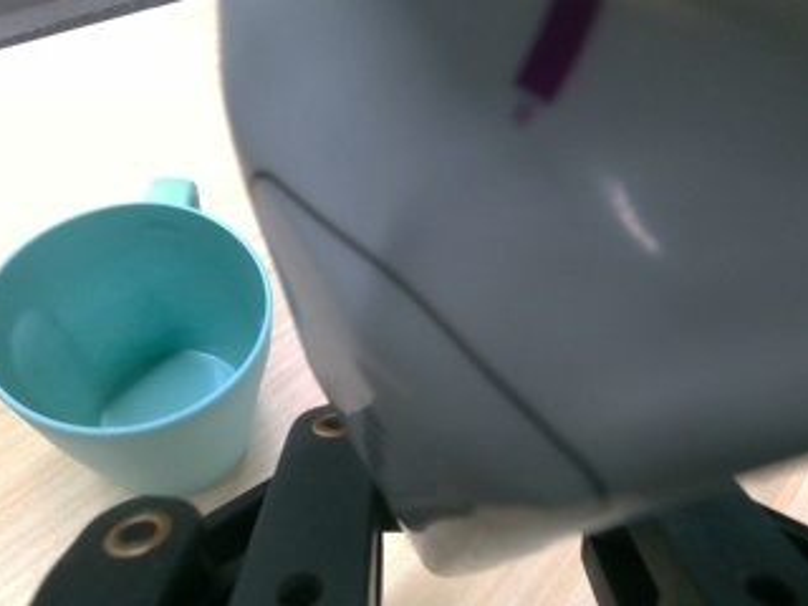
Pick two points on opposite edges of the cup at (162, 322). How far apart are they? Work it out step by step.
Real size ≈ 8.5 cm
Opposite edges: (44, 432), (246, 246)
Size in pixels = √((246 - 44)² + (432 - 246)²) = 275 px
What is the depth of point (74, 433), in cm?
14.8
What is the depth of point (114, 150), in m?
0.337
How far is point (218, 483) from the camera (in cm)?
24.2
